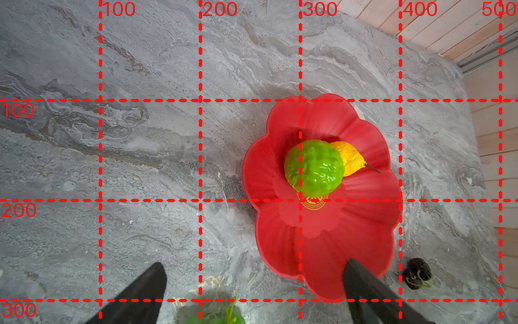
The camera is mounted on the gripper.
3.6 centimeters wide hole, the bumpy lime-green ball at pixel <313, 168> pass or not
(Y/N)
N.

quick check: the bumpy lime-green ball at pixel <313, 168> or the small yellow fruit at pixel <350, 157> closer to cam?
The bumpy lime-green ball.

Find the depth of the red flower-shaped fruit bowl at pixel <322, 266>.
Approximately 24.6 centimeters.

